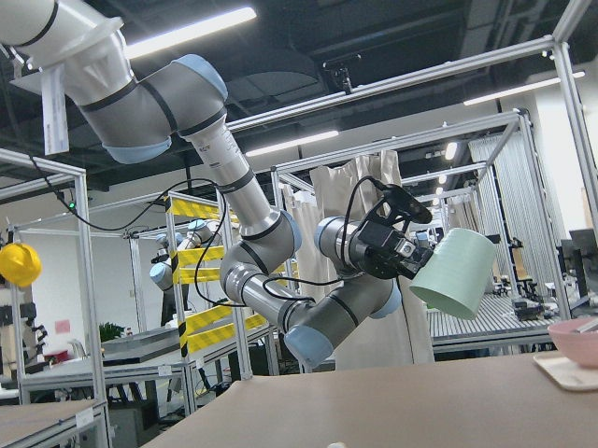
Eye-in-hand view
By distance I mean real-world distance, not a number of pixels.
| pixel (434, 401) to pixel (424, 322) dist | 34.2 in |
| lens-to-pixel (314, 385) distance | 51.3 in |
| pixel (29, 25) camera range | 24.9 in |
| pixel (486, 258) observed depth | 23.0 in |
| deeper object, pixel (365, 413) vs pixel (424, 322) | pixel (424, 322) |
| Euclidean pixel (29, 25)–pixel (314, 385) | 44.1 in |
